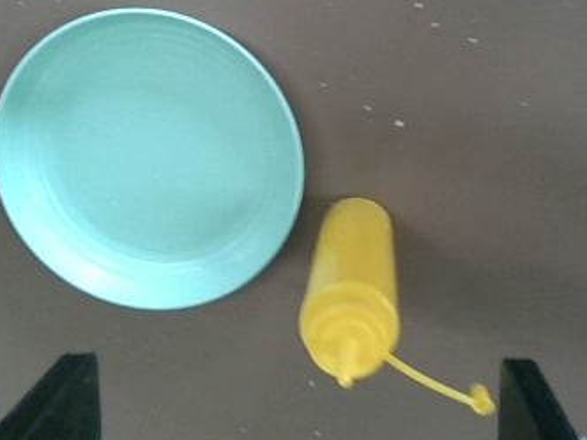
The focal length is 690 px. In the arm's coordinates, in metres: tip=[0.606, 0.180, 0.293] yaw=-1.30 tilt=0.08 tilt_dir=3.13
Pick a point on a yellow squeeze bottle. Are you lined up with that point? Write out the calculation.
Yellow squeeze bottle: pixel (349, 315)
Spot straight below the gripper: (340, 129)
Error right in the picture ≈ 0.006 m
Error up in the picture ≈ -0.059 m
Picture right, in the arm's axes = (cos(yaw), sin(yaw)) = (cos(-1.30), sin(-1.30)) = (0.267, -0.964)
Picture up, in the arm's axes = (-sin(yaw), cos(yaw)) = (0.964, 0.267)
Move = error right × picture right + error up × picture up = 0.006 × (0.267, -0.964) + (-0.059) × (0.964, 0.267) = (-0.055, -0.022) m
New position = tip + move = (0.606, 0.180) + (-0.055, -0.022) = (0.551, 0.158) m
Length of the move = √((-0.055)² + (-0.022)²) = 0.059 m
Lined up (within 0.02 m)? 0.059 ≥ 0.02, so no
